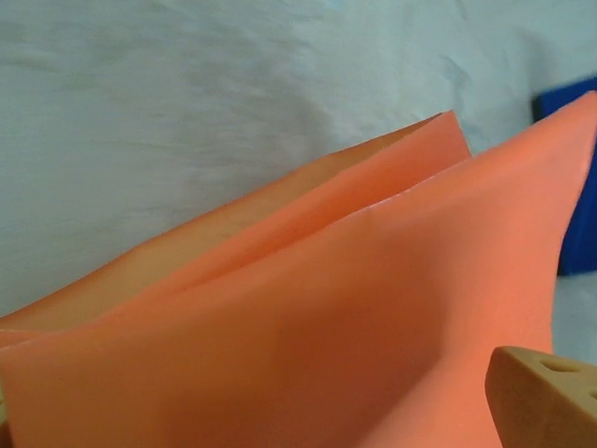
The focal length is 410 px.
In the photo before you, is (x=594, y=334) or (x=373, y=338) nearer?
(x=373, y=338)

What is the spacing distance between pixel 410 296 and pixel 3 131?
0.407 feet

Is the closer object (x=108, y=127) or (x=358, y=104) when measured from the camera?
(x=108, y=127)

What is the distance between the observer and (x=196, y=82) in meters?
0.155

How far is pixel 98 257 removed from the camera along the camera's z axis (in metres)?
0.127

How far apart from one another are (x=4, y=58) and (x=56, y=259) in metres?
0.061

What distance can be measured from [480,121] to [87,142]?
0.840ft

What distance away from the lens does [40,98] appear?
122mm

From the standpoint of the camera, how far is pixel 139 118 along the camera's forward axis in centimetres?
14.0

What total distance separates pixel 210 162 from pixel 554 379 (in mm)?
124

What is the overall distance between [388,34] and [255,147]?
0.123m

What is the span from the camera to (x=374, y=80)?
8.71 inches

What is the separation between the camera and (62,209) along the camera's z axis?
12.2 cm

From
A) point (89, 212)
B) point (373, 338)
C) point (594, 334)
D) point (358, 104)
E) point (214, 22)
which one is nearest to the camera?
point (373, 338)

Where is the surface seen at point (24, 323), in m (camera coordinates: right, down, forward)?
(-0.076, 0.027, 0.110)

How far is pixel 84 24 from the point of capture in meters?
0.132

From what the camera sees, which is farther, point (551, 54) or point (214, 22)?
point (551, 54)

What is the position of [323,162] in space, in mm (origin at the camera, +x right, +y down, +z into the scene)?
(11, -28, 189)

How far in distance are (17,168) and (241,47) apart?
0.098 metres

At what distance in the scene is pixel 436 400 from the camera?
119 mm

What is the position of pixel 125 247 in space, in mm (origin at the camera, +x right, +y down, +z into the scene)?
(-56, 8, 132)

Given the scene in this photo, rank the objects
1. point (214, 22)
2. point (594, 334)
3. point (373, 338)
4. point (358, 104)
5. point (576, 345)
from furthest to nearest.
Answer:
1. point (594, 334)
2. point (576, 345)
3. point (358, 104)
4. point (214, 22)
5. point (373, 338)

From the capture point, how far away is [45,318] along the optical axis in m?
0.113
